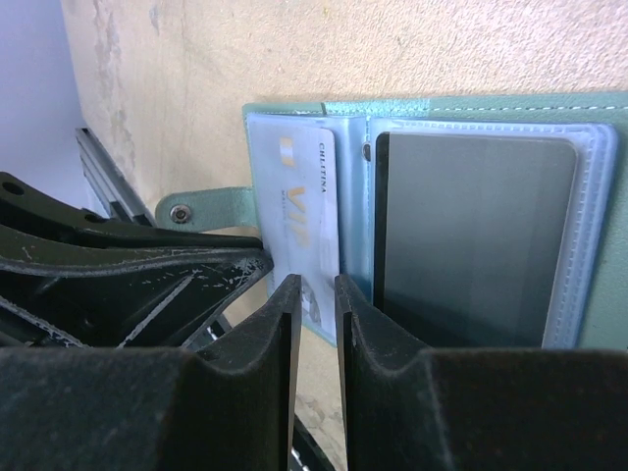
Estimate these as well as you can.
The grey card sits 0.094 m from the camera.
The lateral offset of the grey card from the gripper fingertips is 0.039 m to the right.
